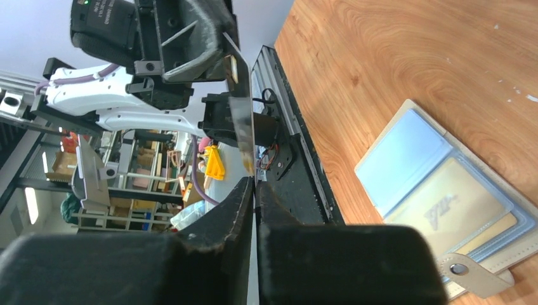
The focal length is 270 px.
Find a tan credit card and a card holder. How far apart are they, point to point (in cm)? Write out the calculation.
Tan credit card: pixel (449, 209), depth ≈ 21.8 cm
Card holder: pixel (497, 235), depth ≈ 18.8 cm
Difference in the image plane ≈ 1.7 cm
Depth difference = 21.8 − 18.8 = 3.0 cm
Distance = √(difference in the image plane² + depth difference²) = √(1.7² + 3.0²) = 3.4 cm
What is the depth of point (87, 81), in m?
0.388
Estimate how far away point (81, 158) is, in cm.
67.4
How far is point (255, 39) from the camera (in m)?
0.728
